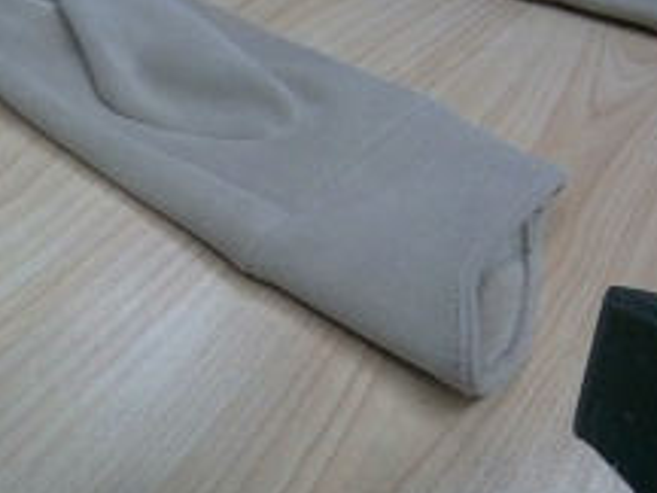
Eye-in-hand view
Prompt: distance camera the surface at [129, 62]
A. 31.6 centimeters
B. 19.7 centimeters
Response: B

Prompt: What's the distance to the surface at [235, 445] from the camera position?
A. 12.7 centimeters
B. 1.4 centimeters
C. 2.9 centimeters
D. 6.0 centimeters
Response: A

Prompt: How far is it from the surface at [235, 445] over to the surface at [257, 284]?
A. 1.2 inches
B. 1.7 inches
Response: B

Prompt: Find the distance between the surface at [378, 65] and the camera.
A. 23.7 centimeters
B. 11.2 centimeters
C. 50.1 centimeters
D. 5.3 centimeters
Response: A

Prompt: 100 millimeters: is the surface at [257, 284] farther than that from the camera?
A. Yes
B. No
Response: A

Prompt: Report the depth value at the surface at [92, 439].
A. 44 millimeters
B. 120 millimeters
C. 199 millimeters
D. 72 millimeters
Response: B

